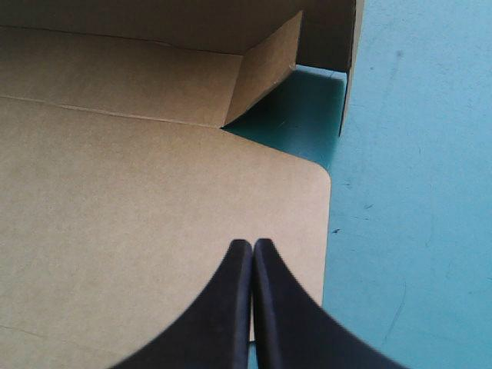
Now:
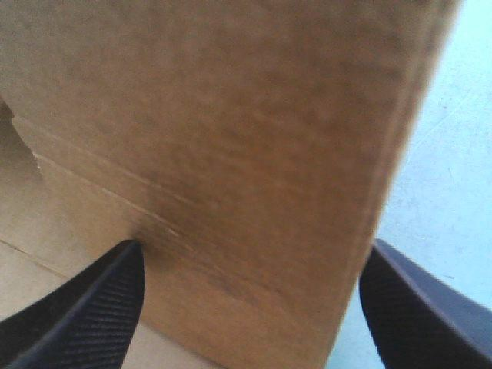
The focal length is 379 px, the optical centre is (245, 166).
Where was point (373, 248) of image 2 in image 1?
on the gripper
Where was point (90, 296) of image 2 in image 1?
on the gripper
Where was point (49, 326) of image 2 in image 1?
on the gripper
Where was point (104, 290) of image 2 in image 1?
on the gripper
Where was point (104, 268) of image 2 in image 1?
on the gripper
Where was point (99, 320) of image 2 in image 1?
on the gripper
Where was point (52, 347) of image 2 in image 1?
on the gripper
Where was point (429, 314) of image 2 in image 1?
on the gripper
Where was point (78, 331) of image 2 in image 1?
on the gripper
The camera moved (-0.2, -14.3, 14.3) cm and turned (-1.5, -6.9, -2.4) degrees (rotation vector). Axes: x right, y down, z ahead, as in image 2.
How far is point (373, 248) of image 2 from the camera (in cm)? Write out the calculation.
Same point in image 1: it moves with the camera, so can't triangulate
Depth by eye ~ 11.1 cm
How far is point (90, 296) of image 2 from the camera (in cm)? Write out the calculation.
Same point in image 1: it moves with the camera, so can't triangulate
Depth by eye ~ 8.6 cm
